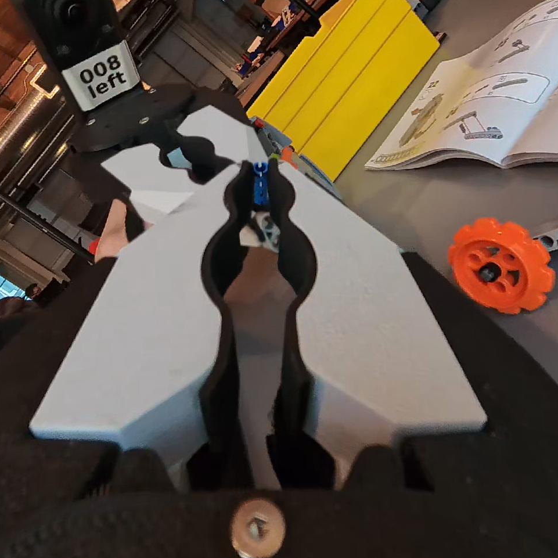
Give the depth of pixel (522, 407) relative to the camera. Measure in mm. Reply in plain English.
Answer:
The scene depth at pixel (522, 407) is 71 millimeters.
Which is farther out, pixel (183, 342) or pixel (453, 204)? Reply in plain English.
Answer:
Of pixel (183, 342) and pixel (453, 204), the camera is farther from pixel (453, 204).
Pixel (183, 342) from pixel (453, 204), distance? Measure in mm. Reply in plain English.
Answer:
The distance of pixel (183, 342) from pixel (453, 204) is about 240 millimeters.
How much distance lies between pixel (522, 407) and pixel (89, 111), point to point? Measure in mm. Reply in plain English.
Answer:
The actual distance between pixel (522, 407) and pixel (89, 111) is close to 264 millimeters.
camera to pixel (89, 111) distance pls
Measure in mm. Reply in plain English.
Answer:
The estimated depth of pixel (89, 111) from the camera is 257 millimeters.
